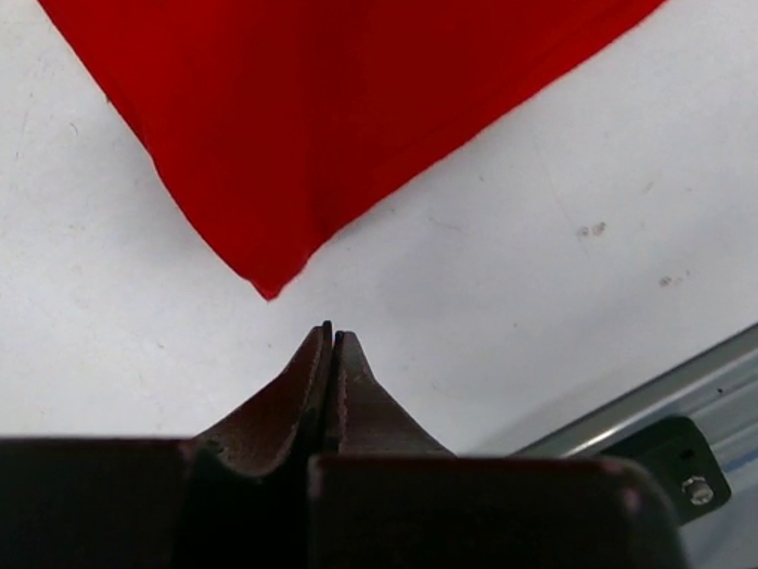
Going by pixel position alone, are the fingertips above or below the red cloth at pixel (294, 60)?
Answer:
below
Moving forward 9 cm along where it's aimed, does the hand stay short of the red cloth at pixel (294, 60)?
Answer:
no
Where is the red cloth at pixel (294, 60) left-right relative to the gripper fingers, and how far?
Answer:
1.1 cm to the left
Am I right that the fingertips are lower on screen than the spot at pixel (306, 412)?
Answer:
no
